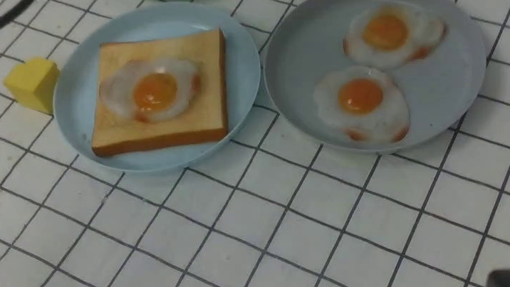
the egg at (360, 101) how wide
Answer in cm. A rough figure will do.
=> approx. 8 cm
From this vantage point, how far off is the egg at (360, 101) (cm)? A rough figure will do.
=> approx. 54 cm
